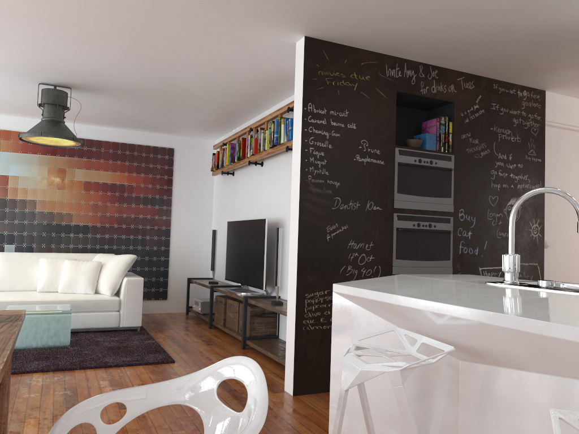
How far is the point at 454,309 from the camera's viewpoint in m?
1.53

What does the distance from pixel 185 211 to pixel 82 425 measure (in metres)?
4.58

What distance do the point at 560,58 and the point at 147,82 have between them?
11.6ft

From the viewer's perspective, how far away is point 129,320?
5.42 metres

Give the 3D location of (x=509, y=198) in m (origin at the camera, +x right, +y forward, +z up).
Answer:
(1.91, 4.34, 0.16)

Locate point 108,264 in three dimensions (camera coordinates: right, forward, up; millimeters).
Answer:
(-2032, 5641, -538)

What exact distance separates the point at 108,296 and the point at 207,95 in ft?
7.85

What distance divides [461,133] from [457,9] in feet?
4.17

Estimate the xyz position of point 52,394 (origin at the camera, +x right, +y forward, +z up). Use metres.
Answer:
(-1.55, 3.28, -1.16)

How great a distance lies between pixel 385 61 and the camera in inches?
151

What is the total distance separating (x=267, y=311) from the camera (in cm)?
500

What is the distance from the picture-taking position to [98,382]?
359cm

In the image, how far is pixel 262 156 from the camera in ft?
17.2

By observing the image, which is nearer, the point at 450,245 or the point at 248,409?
the point at 248,409

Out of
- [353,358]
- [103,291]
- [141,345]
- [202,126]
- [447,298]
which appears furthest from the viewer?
[202,126]

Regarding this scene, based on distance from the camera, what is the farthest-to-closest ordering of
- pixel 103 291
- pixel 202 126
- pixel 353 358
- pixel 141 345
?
pixel 202 126
pixel 103 291
pixel 141 345
pixel 353 358

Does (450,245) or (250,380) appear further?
(450,245)

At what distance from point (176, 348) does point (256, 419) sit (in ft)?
12.5

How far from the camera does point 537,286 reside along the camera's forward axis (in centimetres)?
193

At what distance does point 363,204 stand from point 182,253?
405 cm

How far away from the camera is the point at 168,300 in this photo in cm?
703

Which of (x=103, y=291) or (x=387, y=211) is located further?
(x=103, y=291)

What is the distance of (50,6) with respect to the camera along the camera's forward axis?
322 cm
